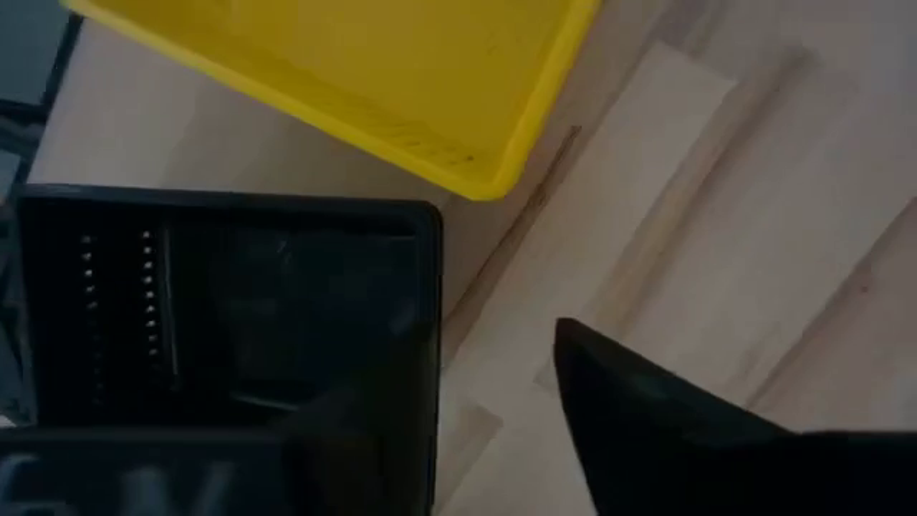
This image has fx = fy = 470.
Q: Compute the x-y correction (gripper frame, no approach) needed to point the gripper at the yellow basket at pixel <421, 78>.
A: In the end effector's frame, pointing the fingers straight at the yellow basket at pixel <421, 78> calls for a shift of 3.2 cm to the left and 6.3 cm up.
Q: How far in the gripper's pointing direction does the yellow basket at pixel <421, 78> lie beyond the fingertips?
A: Projected onto the approach axis, the distance from the fingertips to the yellow basket at pixel <421, 78> comes to 16.4 cm.
